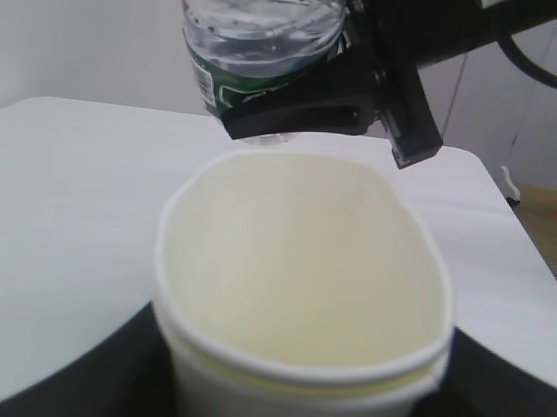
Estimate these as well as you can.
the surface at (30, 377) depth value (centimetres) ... 21.4
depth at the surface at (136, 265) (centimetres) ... 28.9
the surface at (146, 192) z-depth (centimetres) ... 37.5
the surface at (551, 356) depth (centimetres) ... 24.3
